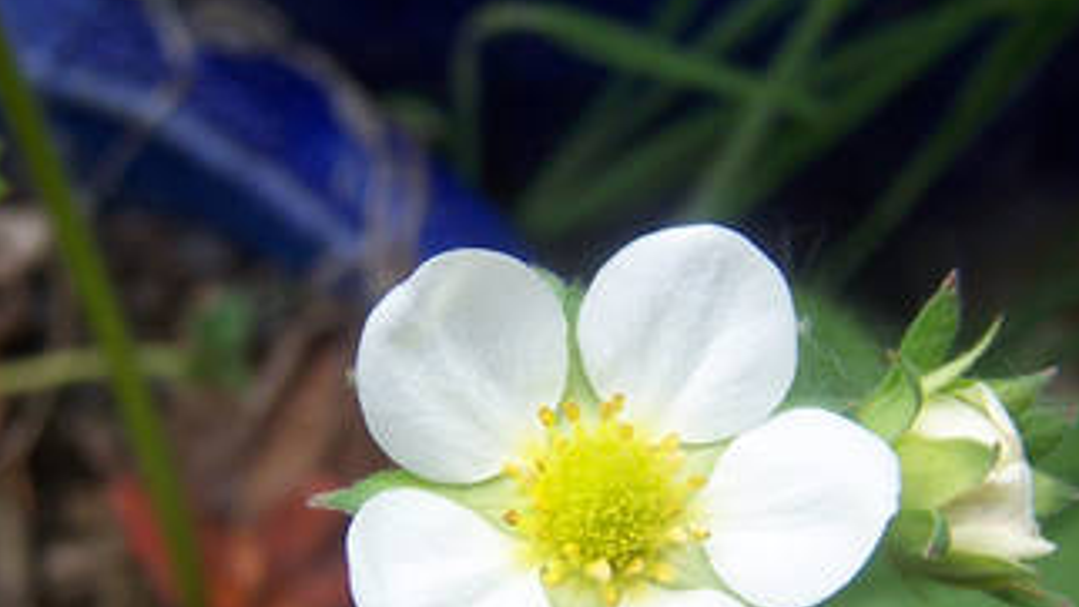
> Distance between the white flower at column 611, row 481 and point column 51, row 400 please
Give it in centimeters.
8 cm
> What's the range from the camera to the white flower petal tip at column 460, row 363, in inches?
5 in
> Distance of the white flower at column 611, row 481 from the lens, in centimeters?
12 cm
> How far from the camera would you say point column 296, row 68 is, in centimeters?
18 cm
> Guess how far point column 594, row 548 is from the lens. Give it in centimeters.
12 cm
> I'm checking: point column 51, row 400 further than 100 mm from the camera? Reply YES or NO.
YES
